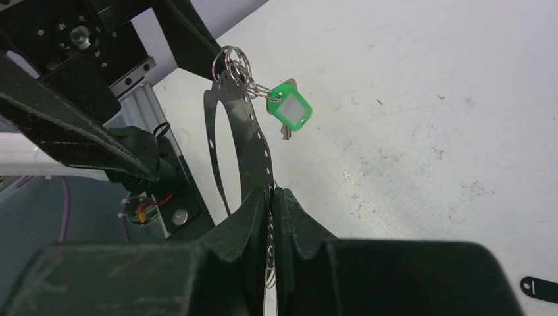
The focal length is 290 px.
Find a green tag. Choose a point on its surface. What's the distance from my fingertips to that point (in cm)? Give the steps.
Where the fingertips would meet: at (271, 192), depth ≈ 14.9 cm
Green tag: at (291, 110), depth ≈ 16.6 cm
Forward = object depth - fingertip depth = 16.6 - 14.9 = 1.7 cm
Right of the fingertips ≈ 1.2 cm
Down from the fingertips ≈ -4.6 cm
Total distance = √(forward² + right² + down²) = √(1.7² + 1.2² + (-4.6)²) = 5.0 cm
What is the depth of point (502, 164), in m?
0.383
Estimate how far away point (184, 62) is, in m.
0.235
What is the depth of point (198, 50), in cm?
21.4
